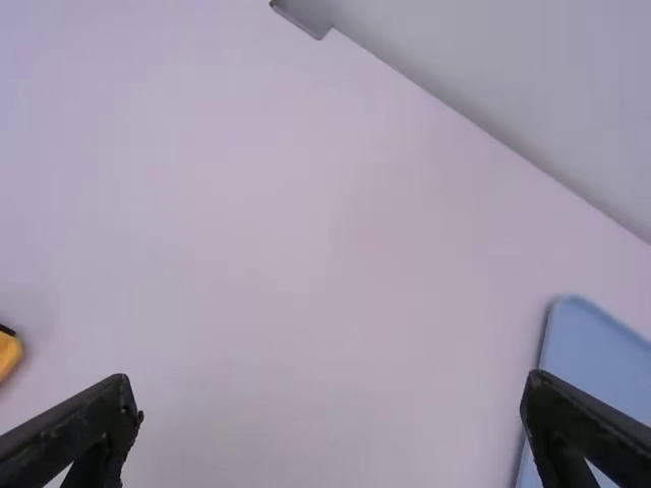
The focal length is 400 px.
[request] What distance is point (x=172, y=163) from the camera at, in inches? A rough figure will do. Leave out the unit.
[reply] 12
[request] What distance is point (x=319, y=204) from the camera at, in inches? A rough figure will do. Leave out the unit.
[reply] 13
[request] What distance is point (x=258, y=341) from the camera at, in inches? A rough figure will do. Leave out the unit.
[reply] 11
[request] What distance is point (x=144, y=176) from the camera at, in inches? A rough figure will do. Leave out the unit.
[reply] 12
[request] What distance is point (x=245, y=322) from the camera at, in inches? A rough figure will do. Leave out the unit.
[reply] 11
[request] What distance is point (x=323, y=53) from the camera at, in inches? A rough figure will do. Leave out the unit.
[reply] 16
